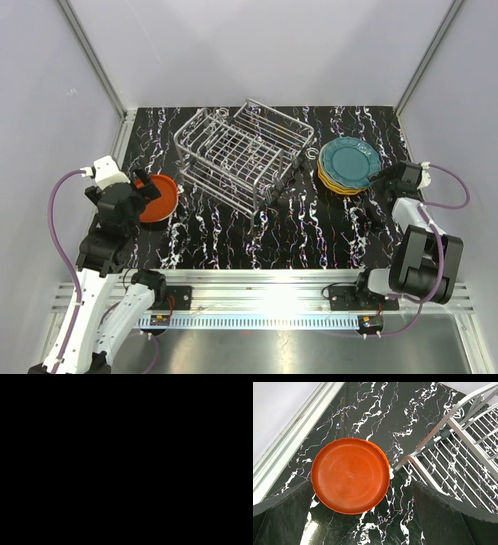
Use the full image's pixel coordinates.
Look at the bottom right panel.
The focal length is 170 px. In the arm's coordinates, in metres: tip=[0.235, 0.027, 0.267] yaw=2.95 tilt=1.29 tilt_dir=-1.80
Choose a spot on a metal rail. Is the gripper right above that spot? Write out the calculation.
Metal rail: at (282, 449)
Where the gripper would land: (347, 519)
Offset right in the picture ≈ -0.176 m
Offset up in the picture ≈ 0.169 m
Picture right, in the arm's axes = (cos(yaw), sin(yaw)) = (cos(2.95), sin(2.95)) = (-0.982, 0.190)
Picture up, in the arm's axes = (-sin(yaw), cos(yaw)) = (-0.190, -0.982)
Move = offset right × picture right + offset up × picture up = -0.176 × (-0.982, 0.190) + 0.169 × (-0.190, -0.982) = (0.141, -0.199) m
Target = tip + move = (0.235, 0.027) + (0.141, -0.199) = (0.376, -0.172) m
Distance to move = √(0.141² + (-0.199)²) = 0.244 m
Lined up (within 0.02 m)? 0.244 ≥ 0.02, so no
